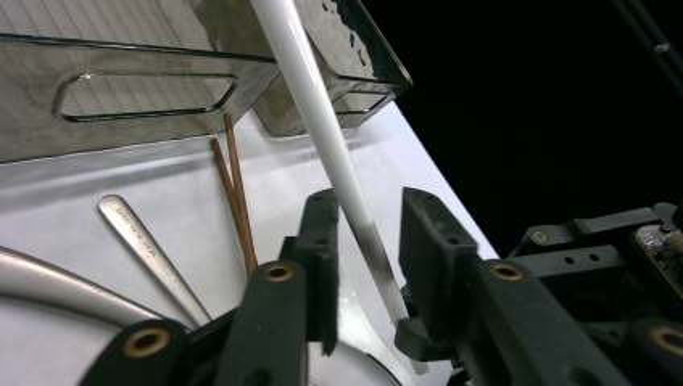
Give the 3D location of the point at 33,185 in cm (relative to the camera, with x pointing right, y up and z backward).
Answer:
(-13.7, 0.3, -15.4)

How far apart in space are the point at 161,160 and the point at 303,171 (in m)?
0.114

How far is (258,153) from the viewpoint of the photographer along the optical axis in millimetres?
263

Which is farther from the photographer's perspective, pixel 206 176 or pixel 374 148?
pixel 374 148

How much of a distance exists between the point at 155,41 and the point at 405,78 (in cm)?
22.4

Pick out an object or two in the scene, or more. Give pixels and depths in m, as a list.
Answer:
- white stick (322,121): 0.080 m

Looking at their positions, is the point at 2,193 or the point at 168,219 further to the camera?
the point at 168,219

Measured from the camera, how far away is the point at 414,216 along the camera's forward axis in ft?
0.301

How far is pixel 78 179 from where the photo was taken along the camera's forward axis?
0.551 feet

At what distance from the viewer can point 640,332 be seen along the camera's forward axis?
6.0 centimetres

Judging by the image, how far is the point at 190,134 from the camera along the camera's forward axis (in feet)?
0.721

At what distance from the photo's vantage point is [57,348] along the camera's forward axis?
0.442ft

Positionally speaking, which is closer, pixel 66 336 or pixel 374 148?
pixel 66 336

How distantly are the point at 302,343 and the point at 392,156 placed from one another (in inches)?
14.76

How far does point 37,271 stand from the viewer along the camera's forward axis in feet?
0.451

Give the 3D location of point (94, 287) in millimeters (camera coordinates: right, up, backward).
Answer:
(-106, -40, -148)

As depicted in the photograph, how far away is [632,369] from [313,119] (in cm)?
7.5

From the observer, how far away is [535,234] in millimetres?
148
